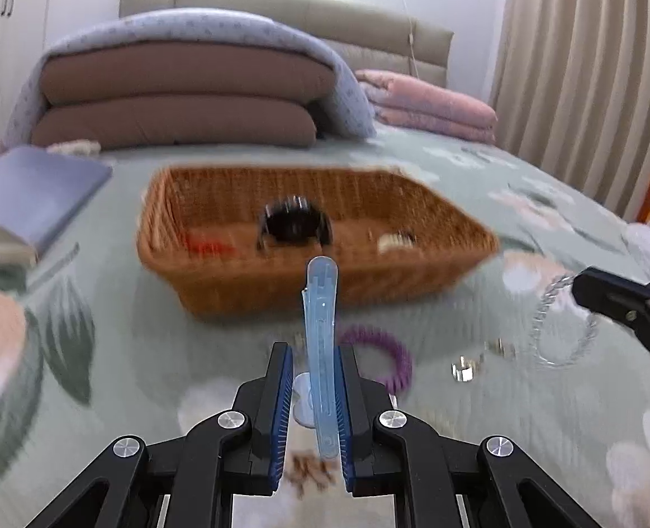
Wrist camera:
### What's the distance to the light blue hair clip @ <321, 322> from the camera position?
approximately 0.133 m

### In this image, which is closer: the pink quilt @ <428, 104> or the wicker basket @ <440, 266>?
the wicker basket

### is the blue book @ <25, 193> further away than 0.2 m from cam
yep

